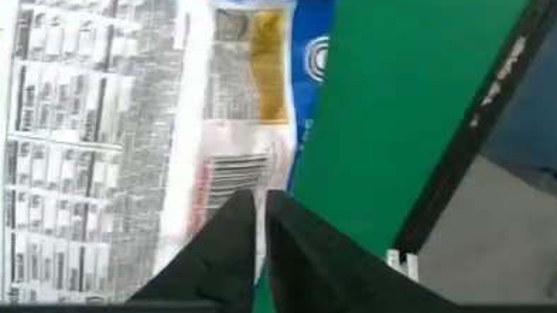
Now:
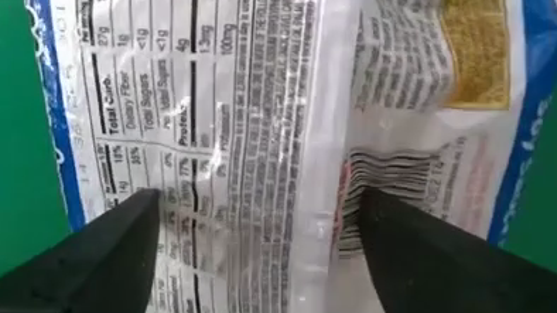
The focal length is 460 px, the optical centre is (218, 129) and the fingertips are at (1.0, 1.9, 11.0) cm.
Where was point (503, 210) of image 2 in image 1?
[291, 184]
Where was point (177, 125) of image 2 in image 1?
[83, 125]
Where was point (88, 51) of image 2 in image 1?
[19, 64]
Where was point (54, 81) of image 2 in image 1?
out of view
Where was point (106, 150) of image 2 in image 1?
[15, 145]
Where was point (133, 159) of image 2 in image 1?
[37, 154]
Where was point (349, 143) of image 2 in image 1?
[203, 141]
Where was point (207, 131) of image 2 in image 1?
[107, 130]
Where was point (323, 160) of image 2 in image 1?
[189, 151]
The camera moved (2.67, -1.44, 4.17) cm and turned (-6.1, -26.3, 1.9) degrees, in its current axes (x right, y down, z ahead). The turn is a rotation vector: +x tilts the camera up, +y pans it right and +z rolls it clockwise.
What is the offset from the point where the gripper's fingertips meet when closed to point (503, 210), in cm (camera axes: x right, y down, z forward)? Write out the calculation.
In image 1: (291, 184)
Lens distortion: small
Corrected for the turn = (291, 184) rotated by (6.1, 26.3, -1.9) degrees = (544, 133)
Parallax in y = 133 - 210 = -77 px
Pixels from centre = 133 - 129 = 4 px
Depth = (focal length * move down - pixels from centre * move ahead) / parallax = (460 * (-1.44) - 4 * 4.17) / (-77) = (-662.4 - 16.68) / (-77) = -679.08 / (-77) = 8.8 cm
Right of the camera = (x - centre x) * depth / focal length = (503 - 218) * 8.8 / 460 = 5.5 cm
Down from the camera = (y - centre y) * depth / focal length = (210 - 129) * 8.8 / 460 = 1.5 cm
Offset = (right, down, depth) - fingertips = (5.5, 1.5, 8.8) - (1.0, 1.9, 11.0) = (4.5, -0.4, -2.2) cm
Would the fingertips close on that exact spot? maybe
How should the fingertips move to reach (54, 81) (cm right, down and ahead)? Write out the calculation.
In image 1: out of view, so can't triangulate
Depth by eye ≈ 10.2 cm
Right of the camera = (x - centre x) * depth / focal length = (54 - 218) * 10.2 / 460 = -3.6 cm
Down from the camera = (y - centre y) * depth / focal length = (81 - 129) * 10.2 / 460 = -1.1 cm
Offset = (right, down, depth) - fingertips = (-3.6, -1.1, 10.2) - (1.0, 1.9, 11.0) = (-4.6, -3.0, -0.8) cm
Would the fingertips close on that exact spot? no
